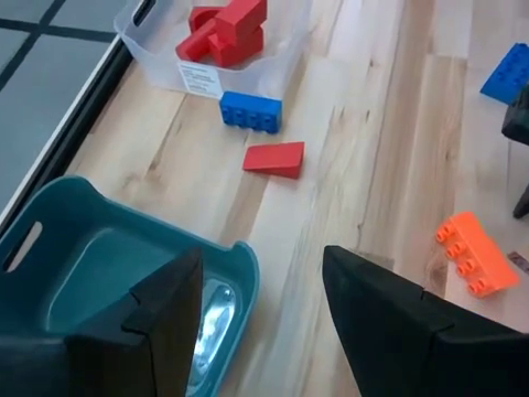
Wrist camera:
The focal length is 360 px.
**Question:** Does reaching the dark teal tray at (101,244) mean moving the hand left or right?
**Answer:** Left.

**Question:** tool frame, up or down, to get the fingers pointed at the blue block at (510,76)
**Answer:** Up.

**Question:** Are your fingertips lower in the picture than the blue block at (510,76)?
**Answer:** Yes.

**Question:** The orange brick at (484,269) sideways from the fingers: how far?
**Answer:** Right 0.188 m.

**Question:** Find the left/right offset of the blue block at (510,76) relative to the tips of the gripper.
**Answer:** Right 0.279 m.

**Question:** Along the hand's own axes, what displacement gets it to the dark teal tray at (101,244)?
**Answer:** Left 0.138 m, down 0.105 m, forward 0.223 m.

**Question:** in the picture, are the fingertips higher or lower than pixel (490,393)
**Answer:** Higher.

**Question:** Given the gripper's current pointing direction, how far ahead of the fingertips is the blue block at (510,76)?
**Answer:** 0.291 m.

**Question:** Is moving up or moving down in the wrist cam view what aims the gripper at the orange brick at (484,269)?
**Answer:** Down.

